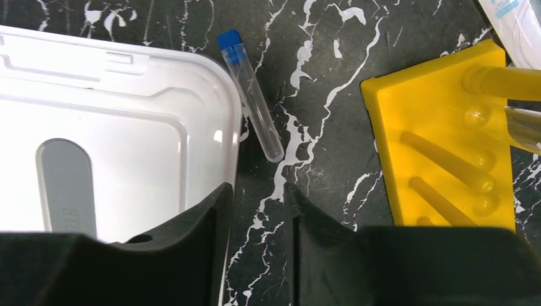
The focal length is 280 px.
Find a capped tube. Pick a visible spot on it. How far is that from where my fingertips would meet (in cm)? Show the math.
Where the fingertips would meet: at (256, 188), depth ≈ 14.9 cm
Capped tube: at (252, 95), depth ≈ 17.6 cm
Forward = object depth - fingertip depth = 17.6 - 14.9 = 2.7 cm
Right of the fingertips ≈ -0.4 cm
Down from the fingertips ≈ -5.6 cm
Distance = √(forward² + right² + down²) = √(2.7² + (-0.4)² + (-5.6)²) = 6.2 cm
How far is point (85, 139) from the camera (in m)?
0.173
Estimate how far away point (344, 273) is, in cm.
4.9
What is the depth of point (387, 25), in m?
0.161
